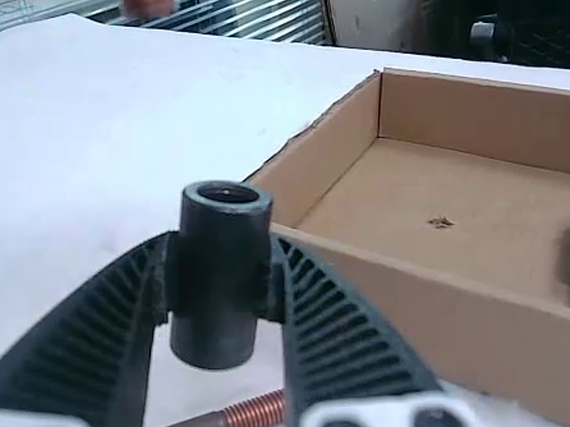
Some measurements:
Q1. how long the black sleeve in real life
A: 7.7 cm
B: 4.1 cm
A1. B

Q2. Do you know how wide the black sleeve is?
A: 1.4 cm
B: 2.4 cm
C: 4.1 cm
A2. B

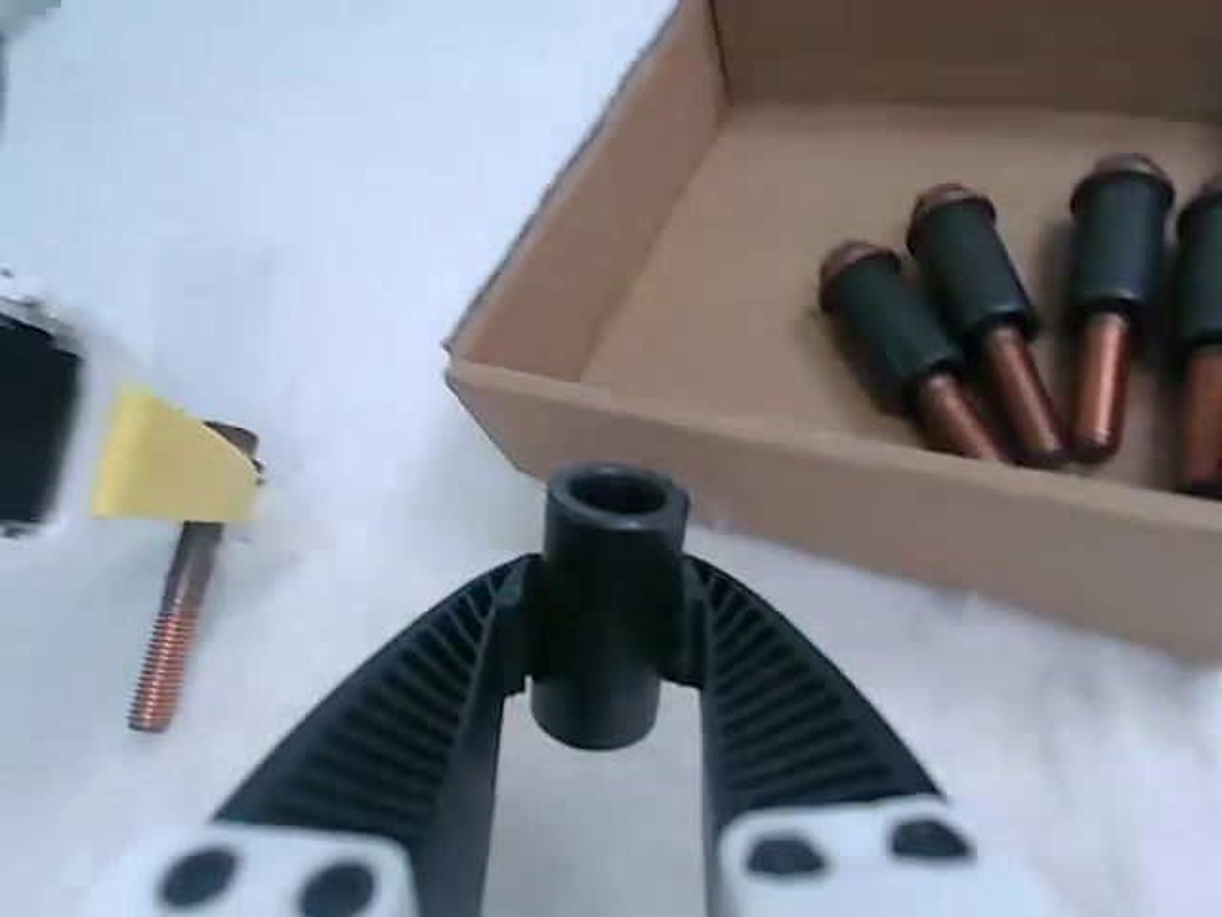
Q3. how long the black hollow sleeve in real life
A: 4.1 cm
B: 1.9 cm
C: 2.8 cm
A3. A

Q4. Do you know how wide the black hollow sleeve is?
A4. 1.9 cm

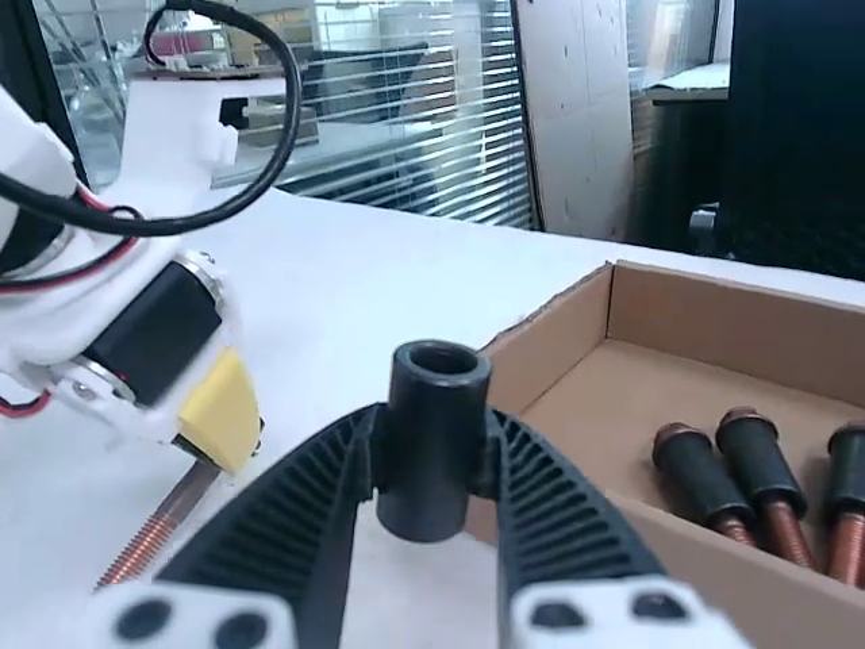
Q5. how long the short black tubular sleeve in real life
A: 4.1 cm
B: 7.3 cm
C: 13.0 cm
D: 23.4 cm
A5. A

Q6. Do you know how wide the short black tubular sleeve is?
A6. 1.9 cm

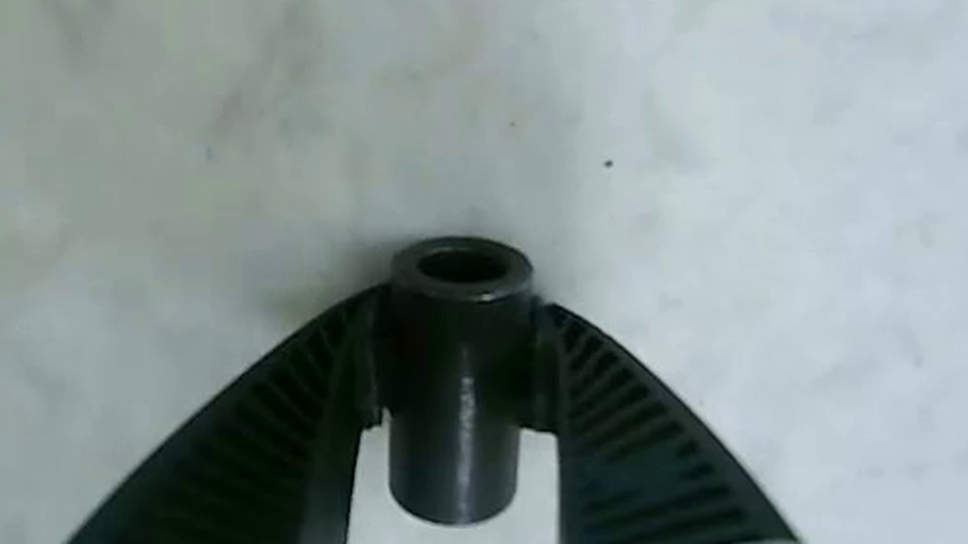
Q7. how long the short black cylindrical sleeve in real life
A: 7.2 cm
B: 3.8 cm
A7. B

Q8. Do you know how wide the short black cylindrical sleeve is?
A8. 1.9 cm

